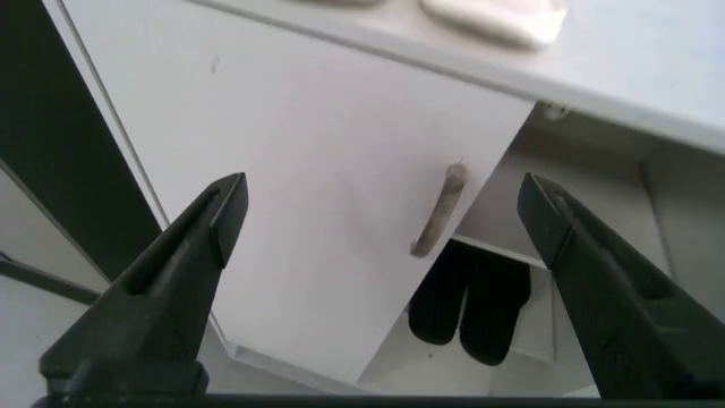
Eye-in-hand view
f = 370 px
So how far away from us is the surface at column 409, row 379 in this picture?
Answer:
about 27.0 inches
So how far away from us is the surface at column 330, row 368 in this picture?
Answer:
about 27.6 inches
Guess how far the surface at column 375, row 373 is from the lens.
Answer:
about 27.6 inches
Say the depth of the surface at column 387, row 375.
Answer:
about 27.5 inches
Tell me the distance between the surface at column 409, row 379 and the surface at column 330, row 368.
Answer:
about 5.9 inches
